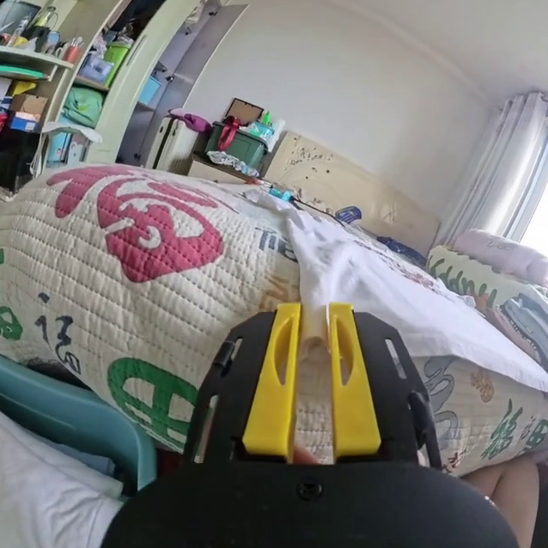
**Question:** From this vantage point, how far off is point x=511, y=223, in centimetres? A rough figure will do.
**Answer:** Somewhere near 211 centimetres.

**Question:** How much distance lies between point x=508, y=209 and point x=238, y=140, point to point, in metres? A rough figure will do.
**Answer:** Close to 3.51 metres.

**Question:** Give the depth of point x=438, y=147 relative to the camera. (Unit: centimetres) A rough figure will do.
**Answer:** Around 286 centimetres.

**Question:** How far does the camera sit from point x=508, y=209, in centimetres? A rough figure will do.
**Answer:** Close to 208 centimetres.

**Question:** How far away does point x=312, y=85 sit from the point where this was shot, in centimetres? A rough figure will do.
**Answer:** Depth: 278 centimetres.

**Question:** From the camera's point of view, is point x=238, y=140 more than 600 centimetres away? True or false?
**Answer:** False.

